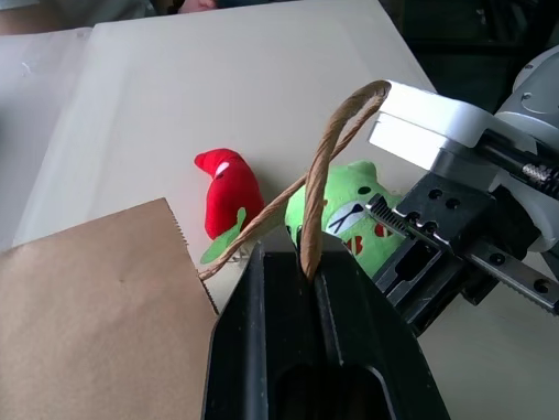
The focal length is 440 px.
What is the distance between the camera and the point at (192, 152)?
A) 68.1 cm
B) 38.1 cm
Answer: B
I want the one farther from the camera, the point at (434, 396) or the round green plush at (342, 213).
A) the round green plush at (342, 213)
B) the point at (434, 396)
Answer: A
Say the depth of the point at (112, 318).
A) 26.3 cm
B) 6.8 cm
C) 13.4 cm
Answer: C
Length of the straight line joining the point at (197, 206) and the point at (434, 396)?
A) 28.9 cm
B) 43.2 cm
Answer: A
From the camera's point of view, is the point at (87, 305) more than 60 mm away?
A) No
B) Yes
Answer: B
